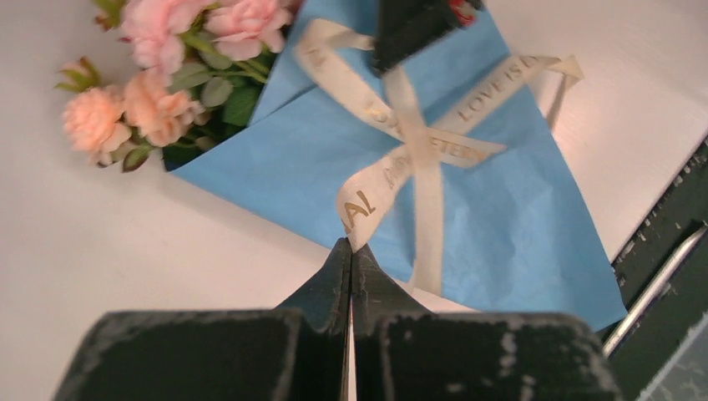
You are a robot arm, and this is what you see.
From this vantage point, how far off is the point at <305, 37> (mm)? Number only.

280

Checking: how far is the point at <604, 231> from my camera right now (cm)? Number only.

38.7

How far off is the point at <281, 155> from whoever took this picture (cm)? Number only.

30.5

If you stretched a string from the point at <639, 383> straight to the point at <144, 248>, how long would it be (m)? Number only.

0.575

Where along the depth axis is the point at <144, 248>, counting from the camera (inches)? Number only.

15.0

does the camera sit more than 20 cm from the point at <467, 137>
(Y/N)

Y

